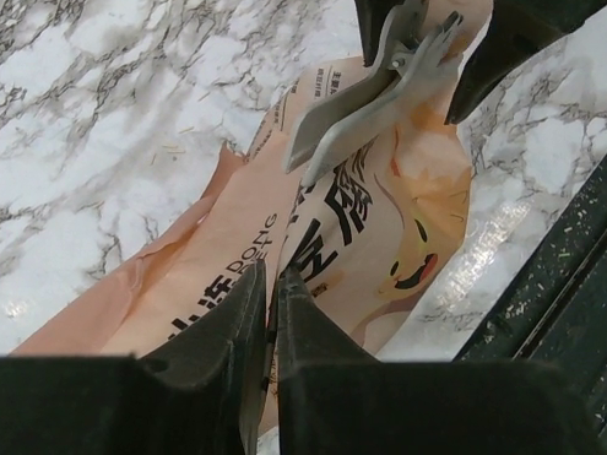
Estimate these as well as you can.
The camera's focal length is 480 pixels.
How far does the spot at (296,298) lie from the point of view of this shot?
a: 19.8 centimetres
b: 11.3 centimetres
c: 6.5 centimetres
d: 34.4 centimetres
b
Depth estimate for the spot at (324,296), please.
a: 6.3 centimetres
b: 3.7 centimetres
c: 10.5 centimetres
d: 17.7 centimetres
d
Can you tell how far the spot at (207,98) is from the camera?
a: 34.1 centimetres
b: 90.8 centimetres
c: 55.6 centimetres
a
I need to know if the spot at (90,254) is closer than 10 centimetres to the camera.
a: Yes
b: No
b
